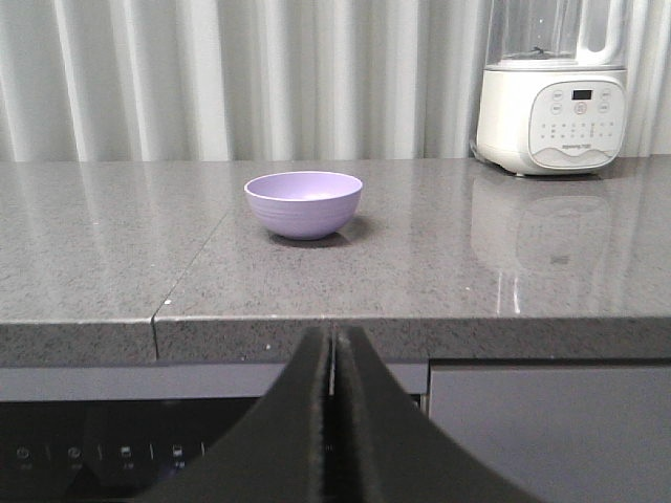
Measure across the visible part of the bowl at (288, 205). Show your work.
True size ≈ 11.5 cm
Edge pixels: (250, 205), (356, 205)
Size in the image = 356 - 250 = 106 px
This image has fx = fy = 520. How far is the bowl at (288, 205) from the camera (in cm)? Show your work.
Distance = focal length × true size / size in the image = 520 × 11.5 / 106 = 56.4 cm
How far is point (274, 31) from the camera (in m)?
0.936
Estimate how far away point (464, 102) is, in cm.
98.5
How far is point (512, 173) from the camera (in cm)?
87.0
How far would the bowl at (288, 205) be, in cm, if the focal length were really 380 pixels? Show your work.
Distance = focal length × true size / size in the image = 380 × 11.5 / 106 = 41.2 cm
